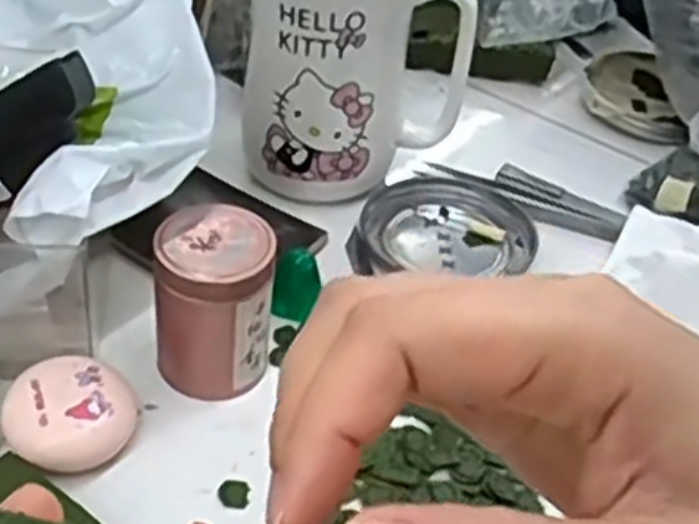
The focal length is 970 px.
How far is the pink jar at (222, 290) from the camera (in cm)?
37.5
